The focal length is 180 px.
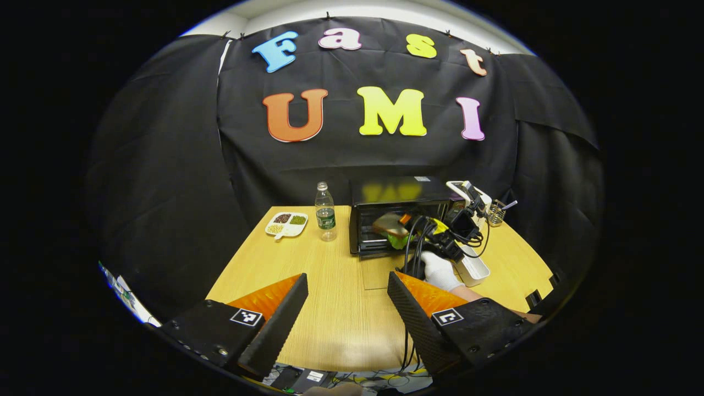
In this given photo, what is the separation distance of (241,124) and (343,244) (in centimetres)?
77.5

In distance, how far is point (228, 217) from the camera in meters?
0.749

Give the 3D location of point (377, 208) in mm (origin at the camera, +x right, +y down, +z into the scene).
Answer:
(65, 15, 413)

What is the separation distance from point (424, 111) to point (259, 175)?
2.913 ft

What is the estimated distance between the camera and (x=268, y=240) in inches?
21.84

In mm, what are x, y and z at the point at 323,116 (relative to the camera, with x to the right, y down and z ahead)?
(-121, -441, 695)

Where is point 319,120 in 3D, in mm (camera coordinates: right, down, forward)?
(-138, -418, 702)

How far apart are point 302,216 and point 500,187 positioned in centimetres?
114.0

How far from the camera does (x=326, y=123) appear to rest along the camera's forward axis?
2.328 feet

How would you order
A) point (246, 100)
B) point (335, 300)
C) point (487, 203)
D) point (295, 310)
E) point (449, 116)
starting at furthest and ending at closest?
point (449, 116), point (246, 100), point (487, 203), point (335, 300), point (295, 310)

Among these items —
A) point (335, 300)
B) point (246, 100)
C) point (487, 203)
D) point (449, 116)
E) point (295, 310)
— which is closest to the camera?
point (295, 310)

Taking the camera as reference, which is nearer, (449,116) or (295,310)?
(295,310)

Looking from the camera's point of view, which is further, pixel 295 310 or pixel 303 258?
pixel 303 258

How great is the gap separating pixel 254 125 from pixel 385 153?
64.3 cm

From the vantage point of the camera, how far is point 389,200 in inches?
16.54

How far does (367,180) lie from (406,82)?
2.037 feet

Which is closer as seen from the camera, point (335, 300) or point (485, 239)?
point (335, 300)

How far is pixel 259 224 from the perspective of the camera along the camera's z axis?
650 mm

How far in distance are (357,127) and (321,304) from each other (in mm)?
761

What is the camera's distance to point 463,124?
0.695 metres

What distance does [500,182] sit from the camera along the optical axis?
2.552 feet

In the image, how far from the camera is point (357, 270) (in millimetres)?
434

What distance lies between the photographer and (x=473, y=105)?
62.2cm
